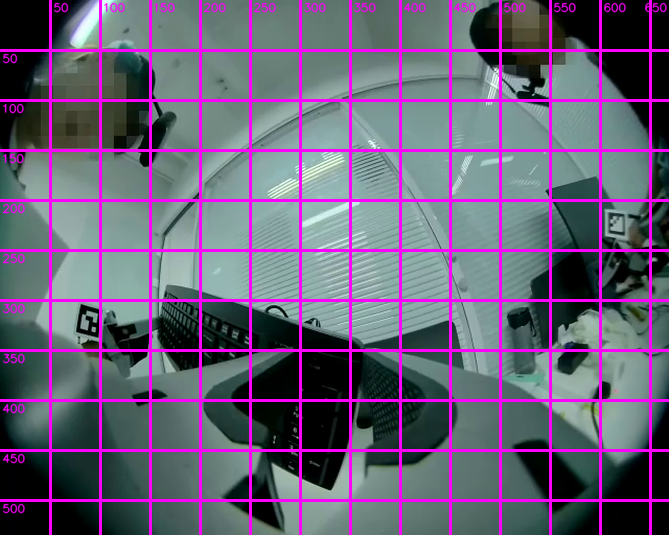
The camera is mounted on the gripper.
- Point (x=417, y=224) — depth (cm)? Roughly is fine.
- 46 centimeters.
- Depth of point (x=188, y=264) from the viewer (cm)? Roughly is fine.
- 94 centimeters.
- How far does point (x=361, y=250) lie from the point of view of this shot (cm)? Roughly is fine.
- 51 centimeters.
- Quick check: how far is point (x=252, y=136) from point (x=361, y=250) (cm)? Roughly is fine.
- 117 centimeters.
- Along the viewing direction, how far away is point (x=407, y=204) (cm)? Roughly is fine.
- 48 centimeters.
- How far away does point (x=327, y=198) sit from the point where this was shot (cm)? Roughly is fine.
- 59 centimeters.
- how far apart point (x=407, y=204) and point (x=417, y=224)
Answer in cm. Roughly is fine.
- 8 centimeters.
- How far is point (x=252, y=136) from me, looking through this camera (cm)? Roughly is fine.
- 87 centimeters.
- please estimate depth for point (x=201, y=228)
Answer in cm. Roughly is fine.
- 89 centimeters.
